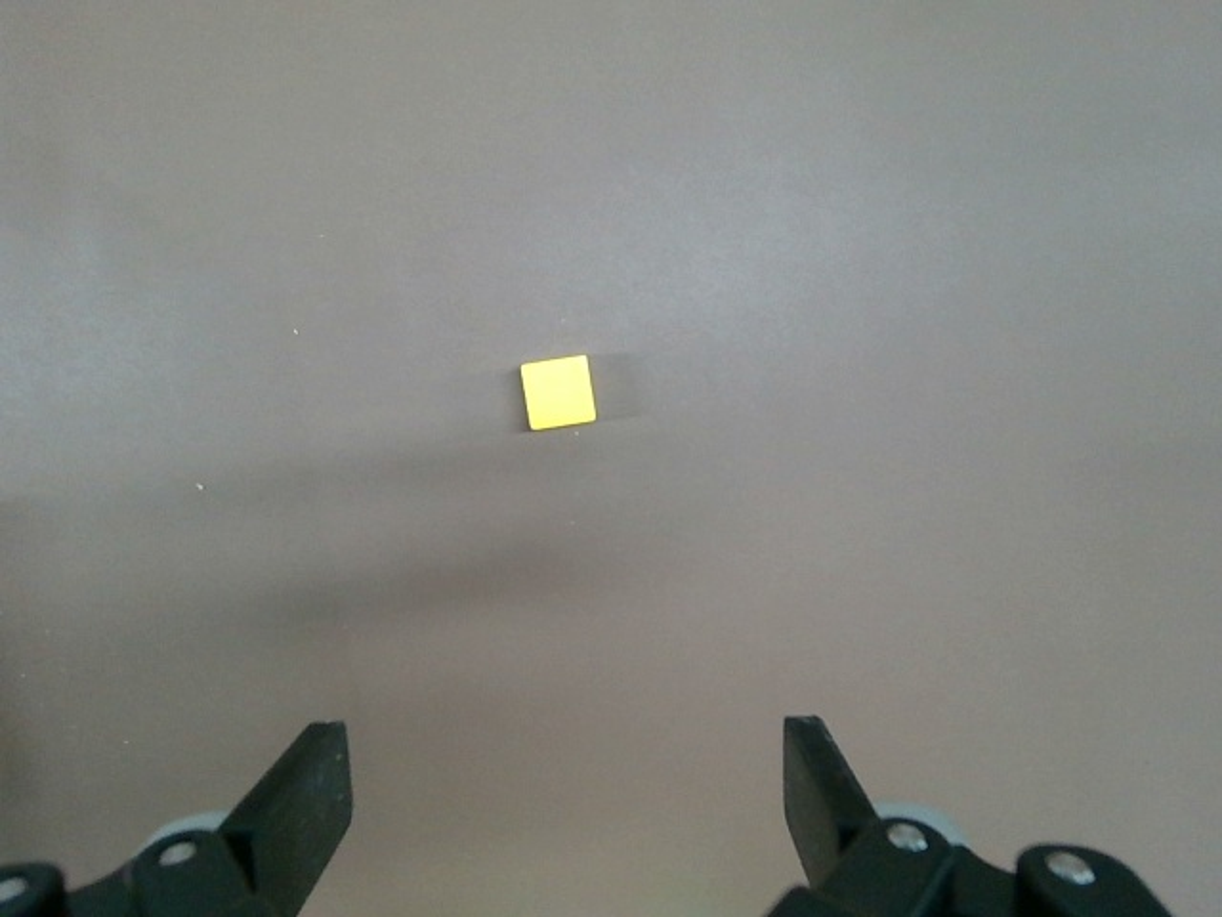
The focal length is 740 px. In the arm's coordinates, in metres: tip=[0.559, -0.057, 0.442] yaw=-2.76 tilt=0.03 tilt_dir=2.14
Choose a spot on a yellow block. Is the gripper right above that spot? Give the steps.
Yellow block: pixel (558, 386)
Where the gripper would land: (594, 456)
Offset right in the picture ≈ -0.026 m
Offset up in the picture ≈ 0.059 m
Picture right, in the arm's axes = (cos(yaw), sin(yaw)) = (cos(-2.76), sin(-2.76)) = (-0.928, -0.372)
Picture up, in the arm's axes = (-sin(yaw), cos(yaw)) = (0.372, -0.928)
Move = offset right × picture right + offset up × picture up = -0.026 × (-0.928, -0.372) + 0.059 × (0.372, -0.928) = (0.046, -0.045) m
Target = tip + move = (0.559, -0.057) + (0.046, -0.045) = (0.605, -0.102) m
Distance to move = √(0.046² + (-0.045)²) = 0.064 m
Lined up (within 0.02 m)? 0.064 ≥ 0.02, so no
